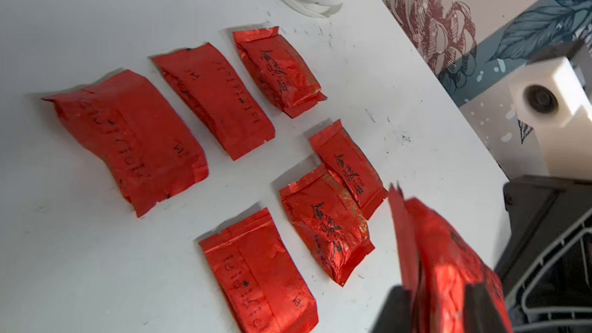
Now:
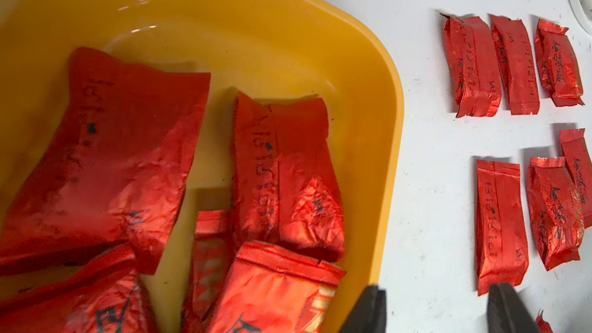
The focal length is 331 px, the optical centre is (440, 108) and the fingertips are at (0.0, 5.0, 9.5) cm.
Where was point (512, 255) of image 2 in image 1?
[289, 309]
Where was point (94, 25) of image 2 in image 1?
out of view
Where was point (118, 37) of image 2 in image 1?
out of view
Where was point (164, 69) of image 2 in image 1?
out of view
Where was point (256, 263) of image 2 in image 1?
out of view
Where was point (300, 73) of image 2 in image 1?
out of view
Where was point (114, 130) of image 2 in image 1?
out of view
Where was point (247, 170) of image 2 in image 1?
out of view
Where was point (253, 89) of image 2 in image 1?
out of view
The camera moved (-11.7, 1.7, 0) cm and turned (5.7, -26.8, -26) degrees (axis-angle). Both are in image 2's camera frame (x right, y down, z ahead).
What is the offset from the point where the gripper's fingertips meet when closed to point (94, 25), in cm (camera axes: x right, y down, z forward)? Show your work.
Same point in image 1: out of view, so can't triangulate
Depth by eye: about 16.1 cm
Right of the camera: about -16.9 cm
Down from the camera: about -3.8 cm
From the fingertips = (right, down, depth) - fingertips = (-16.9, -3.8, 16.1) - (0.0, 5.0, 9.5) = (-16.9, -8.8, 6.6) cm
Between the fingers? no
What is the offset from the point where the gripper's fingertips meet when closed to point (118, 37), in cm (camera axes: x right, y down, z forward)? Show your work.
Same point in image 1: out of view, so can't triangulate
Depth by eye: about 17.5 cm
Right of the camera: about -17.1 cm
Down from the camera: about -3.6 cm
From the fingertips = (right, down, depth) - fingertips = (-17.1, -3.6, 17.5) - (0.0, 5.0, 9.5) = (-17.1, -8.6, 8.0) cm
Between the fingers? no
